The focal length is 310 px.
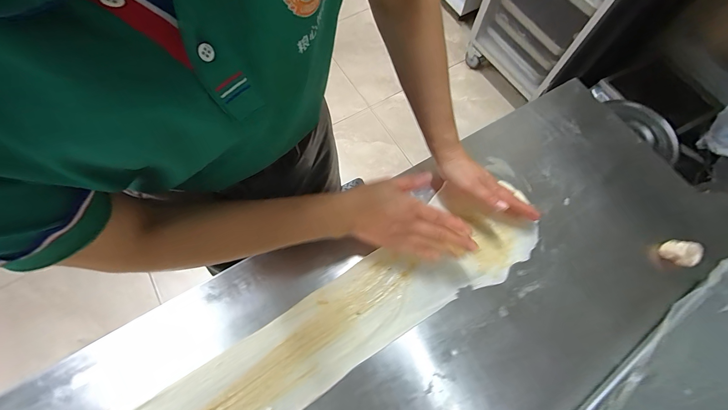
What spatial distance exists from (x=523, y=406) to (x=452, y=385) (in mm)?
86

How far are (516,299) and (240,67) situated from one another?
440 mm

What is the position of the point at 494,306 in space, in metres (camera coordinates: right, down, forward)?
(0.183, 0.142, 0.436)

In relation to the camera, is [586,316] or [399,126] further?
[399,126]

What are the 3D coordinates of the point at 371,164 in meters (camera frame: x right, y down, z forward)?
(0.038, -0.192, 1.488)

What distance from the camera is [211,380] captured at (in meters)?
0.403

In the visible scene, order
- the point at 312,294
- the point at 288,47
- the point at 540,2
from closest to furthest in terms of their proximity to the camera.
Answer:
the point at 288,47
the point at 312,294
the point at 540,2

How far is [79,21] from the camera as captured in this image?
14.5cm

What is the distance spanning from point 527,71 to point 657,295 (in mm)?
1285

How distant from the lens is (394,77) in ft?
5.599

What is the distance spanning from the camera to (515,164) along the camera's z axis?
0.519 metres

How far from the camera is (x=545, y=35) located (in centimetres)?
128.9

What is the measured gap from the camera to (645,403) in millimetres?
398

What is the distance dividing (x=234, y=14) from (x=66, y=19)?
0.074m

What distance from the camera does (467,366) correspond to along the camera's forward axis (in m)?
0.408

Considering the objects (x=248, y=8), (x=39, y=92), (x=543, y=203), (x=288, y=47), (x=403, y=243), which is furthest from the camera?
(x=543, y=203)

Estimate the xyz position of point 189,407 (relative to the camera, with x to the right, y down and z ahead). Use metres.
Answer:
(-0.217, 0.253, 0.390)

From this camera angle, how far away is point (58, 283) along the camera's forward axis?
1.259 meters

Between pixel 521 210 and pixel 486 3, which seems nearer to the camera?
pixel 521 210

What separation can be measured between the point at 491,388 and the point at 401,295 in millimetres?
158

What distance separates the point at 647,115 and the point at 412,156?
2.840 feet

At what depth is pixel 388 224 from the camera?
37.2 centimetres

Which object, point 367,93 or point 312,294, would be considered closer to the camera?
point 312,294
